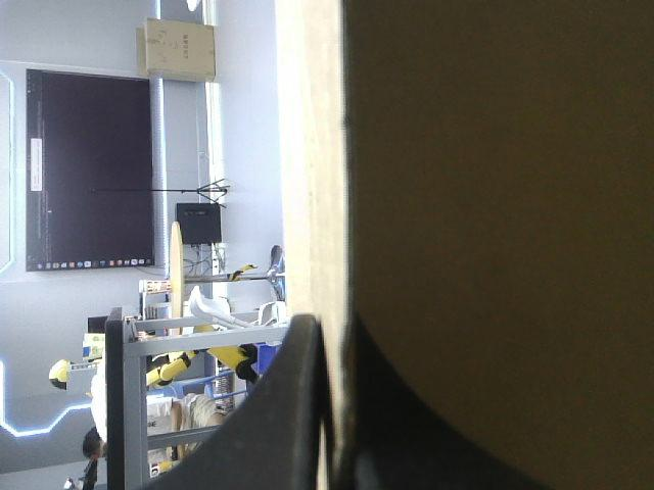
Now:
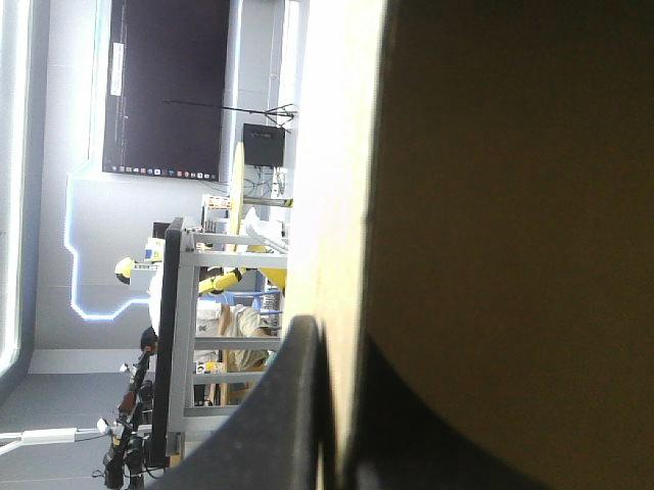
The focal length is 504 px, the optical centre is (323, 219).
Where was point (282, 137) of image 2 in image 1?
[217, 212]
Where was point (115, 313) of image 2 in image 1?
[52, 425]
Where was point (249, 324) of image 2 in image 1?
[204, 412]
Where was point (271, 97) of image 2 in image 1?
[201, 175]
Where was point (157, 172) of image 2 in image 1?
[88, 264]
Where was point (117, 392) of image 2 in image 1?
out of view
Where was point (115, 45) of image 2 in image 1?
[33, 141]
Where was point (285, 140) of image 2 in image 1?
[221, 215]
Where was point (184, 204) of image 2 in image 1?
[120, 294]
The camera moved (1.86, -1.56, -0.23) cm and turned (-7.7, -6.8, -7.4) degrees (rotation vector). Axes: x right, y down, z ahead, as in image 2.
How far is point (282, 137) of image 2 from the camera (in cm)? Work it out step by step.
Same point in image 1: (217, 212)
Lens distortion: small
Corrected for the turn = (217, 212) rotated by (7.7, 6.8, 7.4) degrees = (283, 135)
Disparity in y = 135 - 137 = -2 px, too small to triangulate
Depth ≈ 521.5 cm
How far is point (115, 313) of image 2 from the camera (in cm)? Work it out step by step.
Same point in image 1: (52, 425)
Lens distortion: small
Corrected for the turn = (52, 425) rotated by (7.7, 6.8, 7.4) degrees = (116, 312)
Disparity in x = 116 - 115 = 1 px, too small to triangulate
Depth ≈ 503.1 cm
